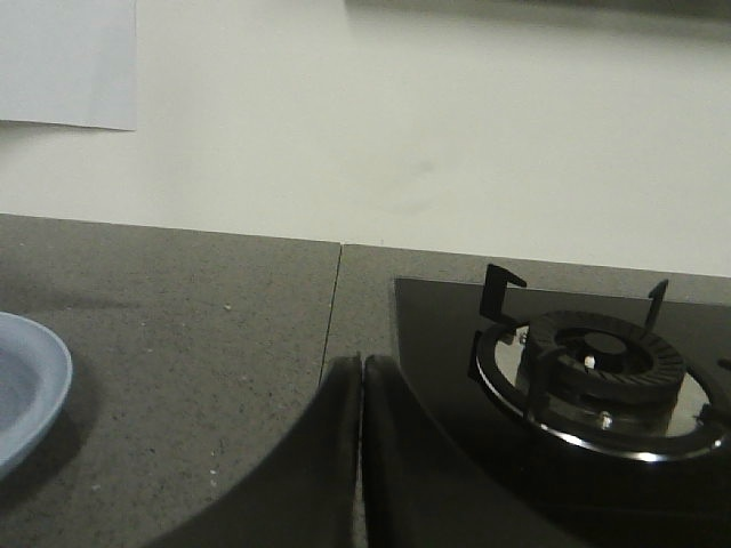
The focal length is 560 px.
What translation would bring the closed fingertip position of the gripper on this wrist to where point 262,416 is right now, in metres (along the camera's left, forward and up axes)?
(0.066, 0.243, -0.074)

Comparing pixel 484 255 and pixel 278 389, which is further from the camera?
pixel 484 255

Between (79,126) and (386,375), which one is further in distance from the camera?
(79,126)

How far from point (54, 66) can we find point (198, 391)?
41.3 centimetres

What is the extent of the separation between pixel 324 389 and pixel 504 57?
58.6 cm

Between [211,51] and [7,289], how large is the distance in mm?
309

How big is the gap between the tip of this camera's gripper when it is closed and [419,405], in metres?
0.028

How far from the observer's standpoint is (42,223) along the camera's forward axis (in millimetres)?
657

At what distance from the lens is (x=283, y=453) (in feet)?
0.257

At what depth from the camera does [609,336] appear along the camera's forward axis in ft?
1.466

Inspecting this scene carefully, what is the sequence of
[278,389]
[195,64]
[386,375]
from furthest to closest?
1. [195,64]
2. [278,389]
3. [386,375]

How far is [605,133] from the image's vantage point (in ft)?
2.102

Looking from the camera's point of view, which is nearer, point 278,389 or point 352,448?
point 352,448

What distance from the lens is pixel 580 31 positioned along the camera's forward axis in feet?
1.973

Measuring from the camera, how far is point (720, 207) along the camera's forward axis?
0.678m

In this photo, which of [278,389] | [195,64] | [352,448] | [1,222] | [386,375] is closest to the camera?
[352,448]

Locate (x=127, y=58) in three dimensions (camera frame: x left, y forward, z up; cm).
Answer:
(25.1, 60.3, 20.8)

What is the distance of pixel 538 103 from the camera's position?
0.629m

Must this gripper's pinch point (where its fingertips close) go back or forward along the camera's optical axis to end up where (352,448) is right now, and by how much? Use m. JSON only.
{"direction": "back", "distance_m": 0.039}

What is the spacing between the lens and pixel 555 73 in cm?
61.6

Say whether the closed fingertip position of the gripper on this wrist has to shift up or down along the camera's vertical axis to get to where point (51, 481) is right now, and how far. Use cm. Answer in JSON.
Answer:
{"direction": "down", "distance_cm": 9.1}

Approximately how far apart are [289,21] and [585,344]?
0.432 m

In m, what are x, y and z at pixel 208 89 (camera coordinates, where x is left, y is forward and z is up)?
(0.170, 0.618, 0.180)

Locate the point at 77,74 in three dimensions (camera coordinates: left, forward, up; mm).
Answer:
(303, 599, 190)

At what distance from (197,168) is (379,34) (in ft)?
0.831

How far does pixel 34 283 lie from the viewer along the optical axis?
1.706ft

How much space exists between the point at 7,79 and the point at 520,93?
21.30 inches
